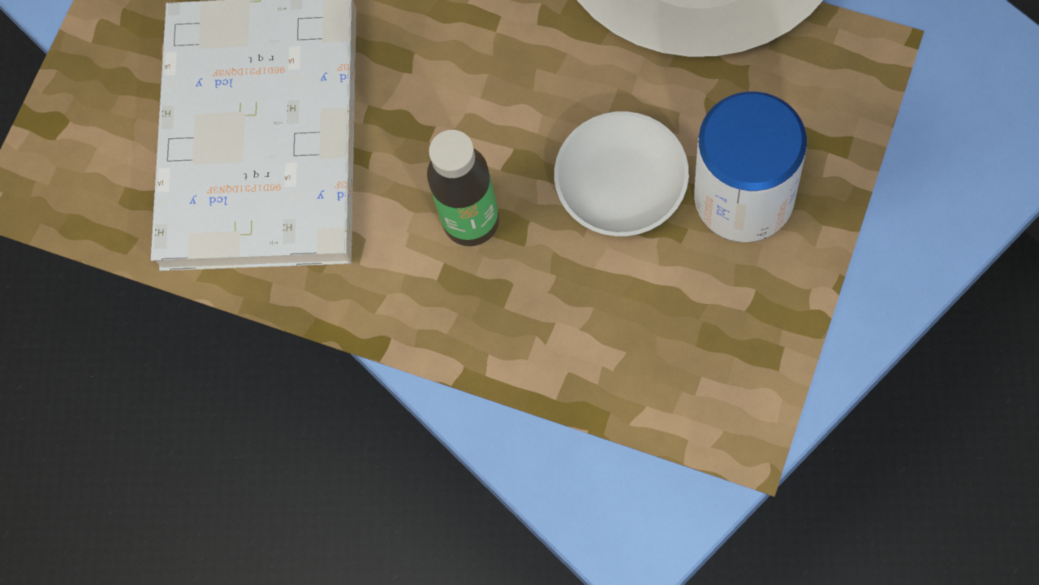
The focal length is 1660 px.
Prompt: how far away is the bottle at (462, 189) from the book at (256, 135)
(in m)
Response: 0.20

Prompt: the book at (256, 135) further than 0.6 m from cam
Reply YES or NO.
Response: YES

Prompt: At what distance from the camera does the can at (748, 166) appear? (in m)
Response: 1.13

